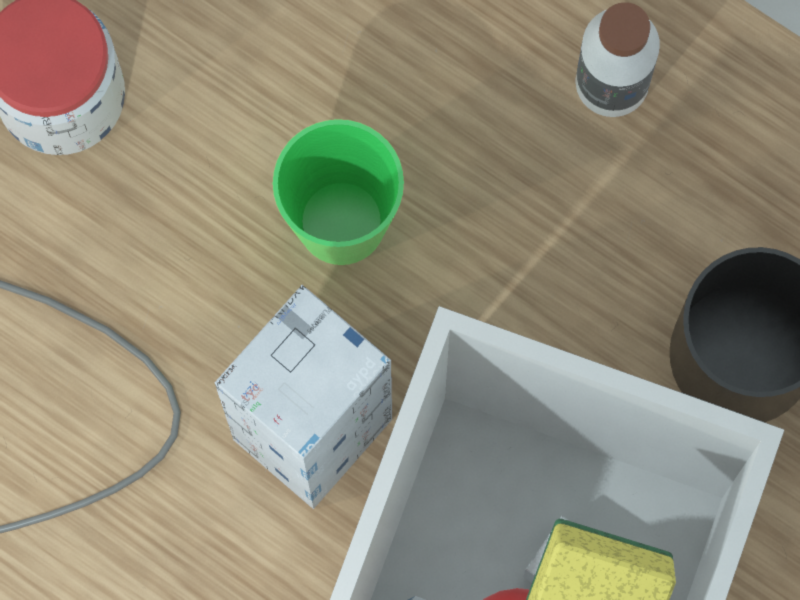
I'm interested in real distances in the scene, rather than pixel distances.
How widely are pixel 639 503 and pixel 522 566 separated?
0.08 m

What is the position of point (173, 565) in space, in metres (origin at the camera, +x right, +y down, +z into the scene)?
(-0.138, 0.162, 1.937)

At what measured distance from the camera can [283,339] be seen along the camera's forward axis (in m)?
1.76

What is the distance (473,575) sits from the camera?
1.93 m

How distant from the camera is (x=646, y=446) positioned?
1.87 meters

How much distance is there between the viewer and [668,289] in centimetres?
197.1

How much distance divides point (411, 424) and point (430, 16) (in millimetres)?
371

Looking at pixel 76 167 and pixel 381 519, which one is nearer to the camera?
pixel 381 519

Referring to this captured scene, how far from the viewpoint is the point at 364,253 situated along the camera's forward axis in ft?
6.38

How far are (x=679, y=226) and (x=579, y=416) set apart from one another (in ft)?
0.60

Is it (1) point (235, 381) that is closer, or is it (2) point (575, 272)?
(1) point (235, 381)

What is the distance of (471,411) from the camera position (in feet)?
6.41

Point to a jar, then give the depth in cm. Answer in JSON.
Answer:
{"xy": [57, 76], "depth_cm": 189.9}

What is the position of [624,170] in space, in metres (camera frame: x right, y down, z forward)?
(0.140, -0.081, 1.987)

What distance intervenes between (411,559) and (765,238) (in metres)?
0.30

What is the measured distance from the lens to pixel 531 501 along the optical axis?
6.369 ft

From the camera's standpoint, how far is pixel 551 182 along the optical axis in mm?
1985

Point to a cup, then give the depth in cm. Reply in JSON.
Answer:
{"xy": [338, 189], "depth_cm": 198.1}
